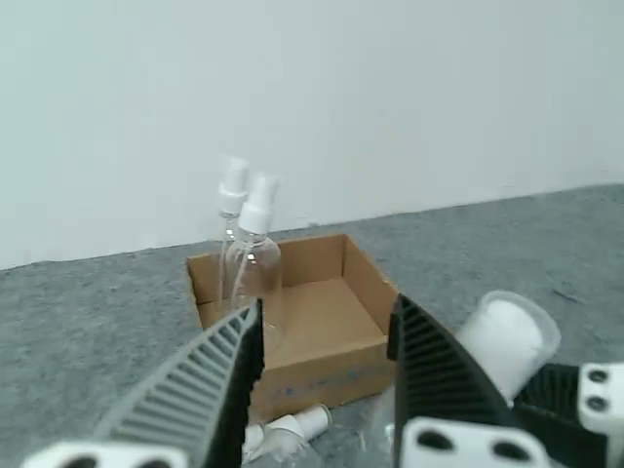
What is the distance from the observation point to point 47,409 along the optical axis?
30.2 centimetres

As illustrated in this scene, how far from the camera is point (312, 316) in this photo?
1.291ft

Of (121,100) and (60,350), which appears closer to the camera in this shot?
(60,350)

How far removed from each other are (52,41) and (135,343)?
266mm

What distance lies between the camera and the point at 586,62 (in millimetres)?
579

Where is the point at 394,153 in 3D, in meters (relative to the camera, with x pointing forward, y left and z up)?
(0.548, -0.105, 0.102)

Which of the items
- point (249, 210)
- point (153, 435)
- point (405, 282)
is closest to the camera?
point (153, 435)

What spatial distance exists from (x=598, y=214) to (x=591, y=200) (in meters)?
0.045

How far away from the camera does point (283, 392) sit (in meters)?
0.280

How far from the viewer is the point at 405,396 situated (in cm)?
9.3

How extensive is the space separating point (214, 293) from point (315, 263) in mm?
100

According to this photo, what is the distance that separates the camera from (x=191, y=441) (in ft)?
0.251

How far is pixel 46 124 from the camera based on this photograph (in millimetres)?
404

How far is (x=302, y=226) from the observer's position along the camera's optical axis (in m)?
0.550

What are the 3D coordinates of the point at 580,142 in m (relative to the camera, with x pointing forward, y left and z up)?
(0.648, -0.396, 0.136)

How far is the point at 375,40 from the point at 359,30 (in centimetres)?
2.3

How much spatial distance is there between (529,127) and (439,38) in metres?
0.202

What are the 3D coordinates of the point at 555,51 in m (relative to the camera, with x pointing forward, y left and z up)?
(0.553, -0.307, 0.231)

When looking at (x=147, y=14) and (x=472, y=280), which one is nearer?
(x=147, y=14)

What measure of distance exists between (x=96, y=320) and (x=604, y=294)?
1.581 ft

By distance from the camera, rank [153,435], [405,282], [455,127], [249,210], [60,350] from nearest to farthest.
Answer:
[153,435] → [249,210] → [60,350] → [405,282] → [455,127]

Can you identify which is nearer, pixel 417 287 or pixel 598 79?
pixel 417 287

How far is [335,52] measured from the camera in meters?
0.461
